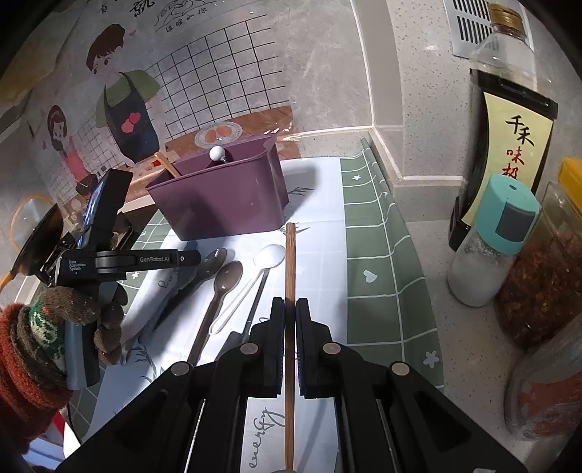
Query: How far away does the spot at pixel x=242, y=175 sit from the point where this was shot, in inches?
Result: About 9.3 inches.
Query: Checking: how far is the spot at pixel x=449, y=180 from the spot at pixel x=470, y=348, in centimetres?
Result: They're about 18.6 centimetres apart.
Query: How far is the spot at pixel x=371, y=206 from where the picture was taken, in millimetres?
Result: Around 283 millimetres.
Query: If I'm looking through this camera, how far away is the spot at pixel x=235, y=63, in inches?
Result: The camera is 11.6 inches from the spot at pixel x=235, y=63.
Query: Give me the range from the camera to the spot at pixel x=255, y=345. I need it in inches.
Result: The spot at pixel x=255, y=345 sits about 2.9 inches away.
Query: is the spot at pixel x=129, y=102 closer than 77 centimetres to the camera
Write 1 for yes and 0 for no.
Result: 1
